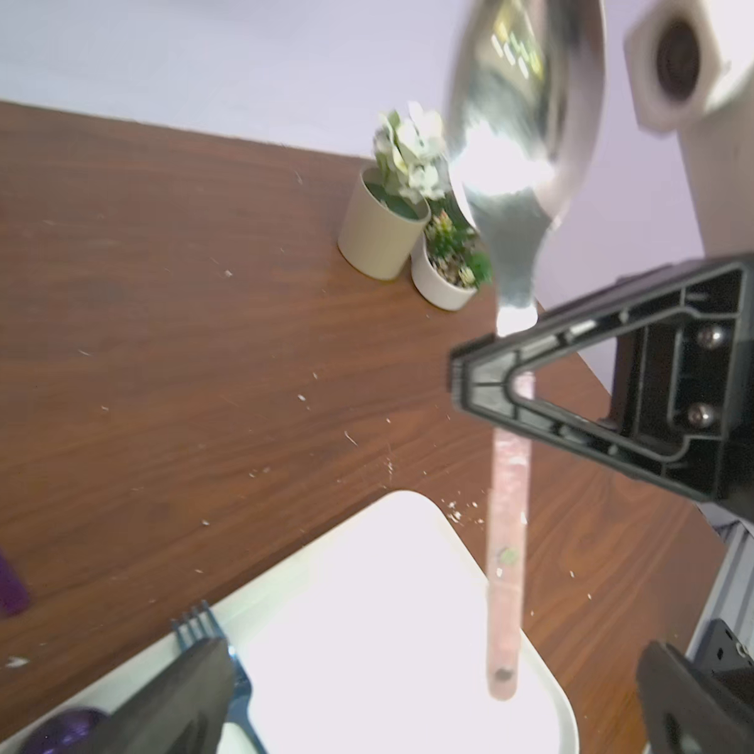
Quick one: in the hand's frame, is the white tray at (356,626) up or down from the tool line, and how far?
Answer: 6.6 inches down.
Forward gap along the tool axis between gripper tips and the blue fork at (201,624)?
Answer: 4.0 inches.
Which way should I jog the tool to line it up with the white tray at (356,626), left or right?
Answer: Left.
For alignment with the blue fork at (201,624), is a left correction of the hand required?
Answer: Yes.
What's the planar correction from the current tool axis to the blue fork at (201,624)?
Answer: 5.2 inches left, 4.8 inches down.
